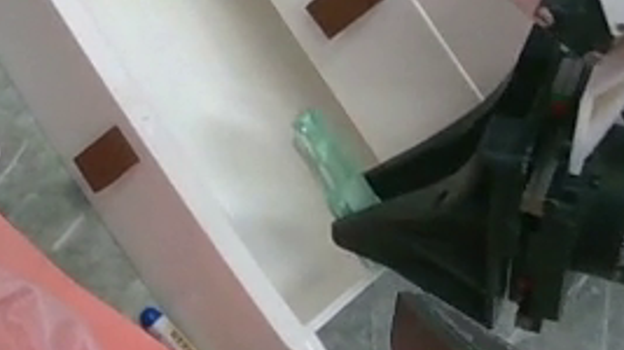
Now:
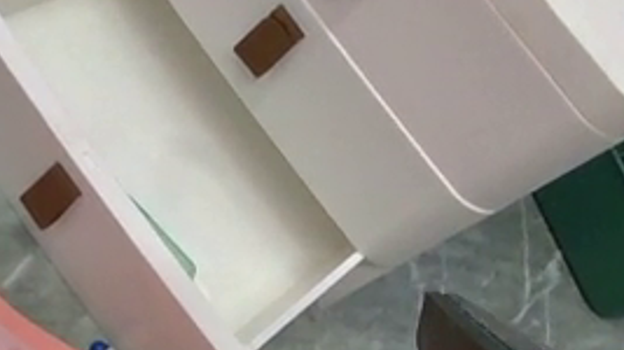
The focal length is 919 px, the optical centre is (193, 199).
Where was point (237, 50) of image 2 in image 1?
[309, 8]
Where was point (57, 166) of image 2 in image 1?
[114, 130]
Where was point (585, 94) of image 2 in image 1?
out of view
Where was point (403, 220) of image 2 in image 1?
hidden
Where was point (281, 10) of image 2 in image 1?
out of view
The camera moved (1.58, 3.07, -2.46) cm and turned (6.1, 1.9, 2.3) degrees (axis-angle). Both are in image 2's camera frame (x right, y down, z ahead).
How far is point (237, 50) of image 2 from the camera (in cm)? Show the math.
Same point in image 1: (309, 8)
Lens distortion: small
Corrected for the turn = (309, 8) rotated by (-6.1, -1.9, -2.3) degrees = (271, 105)
Parallax in y = 105 - 50 = 55 px
Pixels from centre = 105 - 199 = -94 px
Depth = (focal length * move down - pixels from centre * move ahead) / parallax = (919 * 3.07 - (-94) * (-2.46)) / 55 = (2821.33 - 231.24) / 55 = 2590.09 / 55 = 47.1 cm
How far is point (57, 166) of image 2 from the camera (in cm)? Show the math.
Same point in image 1: (114, 130)
Lens distortion: small
Corrected for the turn = (114, 130) rotated by (-6.1, -1.9, -2.3) degrees = (83, 232)
Parallax in y = 232 - 166 = 66 px
Pixels from centre = 232 - 199 = 33 px
Depth = (focal length * move down - pixels from centre * move ahead) / parallax = (919 * 3.07 - 33 * (-2.46)) / 66 = (2821.33 - (-81.18)) / 66 = 2902.51 / 66 = 44.0 cm
